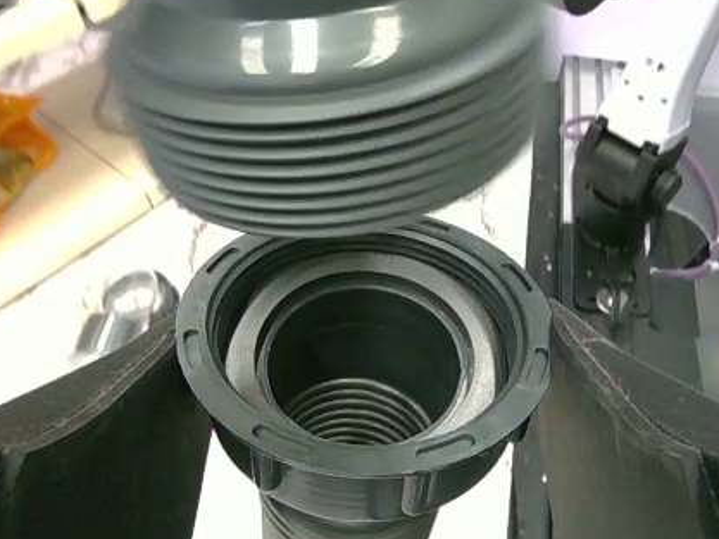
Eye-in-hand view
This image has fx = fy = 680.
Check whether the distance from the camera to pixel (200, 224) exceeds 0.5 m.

yes

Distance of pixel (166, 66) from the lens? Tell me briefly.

Roughly 0.071 m from the viewpoint.

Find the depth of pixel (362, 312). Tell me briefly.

About 0.156 m.

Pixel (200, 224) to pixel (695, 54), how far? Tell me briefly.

Around 0.477 m, point to point.

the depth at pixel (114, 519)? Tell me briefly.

0.096 m, roughly.

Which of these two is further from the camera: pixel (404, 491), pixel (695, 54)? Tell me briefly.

That would be pixel (695, 54).

